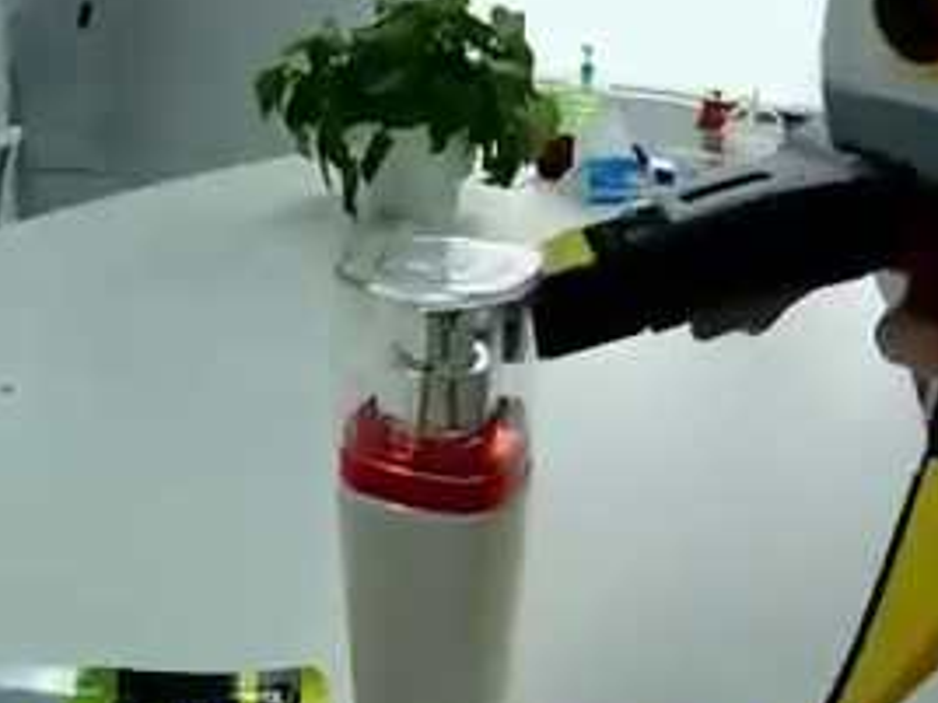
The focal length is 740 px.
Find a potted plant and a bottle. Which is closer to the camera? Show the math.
Potted plant: at (418, 96), depth ~ 80.5 cm
Bottle: at (432, 445), depth ~ 15.5 cm
Comparison: 15.5 < 80.5
Closer to the camera: bottle
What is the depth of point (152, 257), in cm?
77.5
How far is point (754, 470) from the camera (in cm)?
39.7
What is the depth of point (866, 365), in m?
0.548
